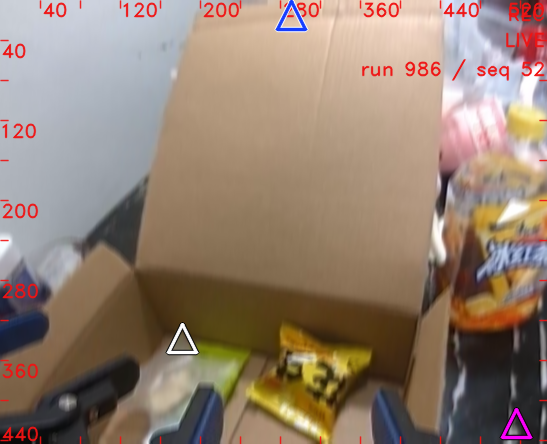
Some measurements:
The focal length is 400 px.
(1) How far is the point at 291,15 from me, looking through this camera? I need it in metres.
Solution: 0.318 m.
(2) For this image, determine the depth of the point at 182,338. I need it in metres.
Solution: 0.344 m.
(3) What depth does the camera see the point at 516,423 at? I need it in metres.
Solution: 0.246 m.
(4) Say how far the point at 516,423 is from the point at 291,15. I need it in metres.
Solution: 0.385 m.
